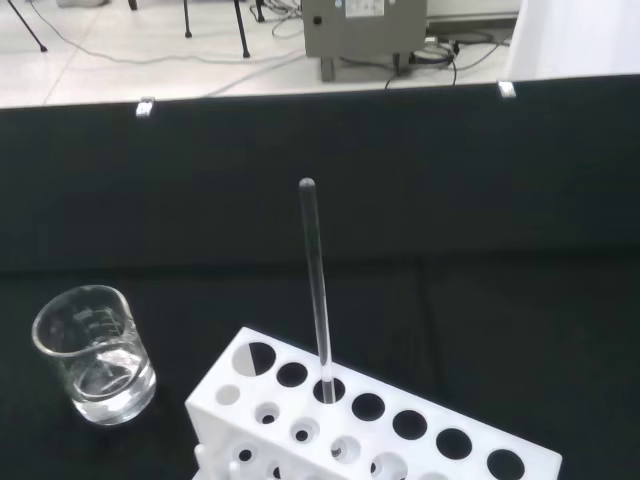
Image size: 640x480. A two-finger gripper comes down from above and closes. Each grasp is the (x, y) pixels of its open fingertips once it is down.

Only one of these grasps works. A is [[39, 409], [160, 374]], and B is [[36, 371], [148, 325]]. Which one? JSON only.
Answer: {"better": "B", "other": "slips"}

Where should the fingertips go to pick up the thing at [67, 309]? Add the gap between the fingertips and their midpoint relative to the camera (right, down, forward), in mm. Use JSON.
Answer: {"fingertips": [[33, 373], [148, 317]], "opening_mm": 89, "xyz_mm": [-175, 79, 469]}

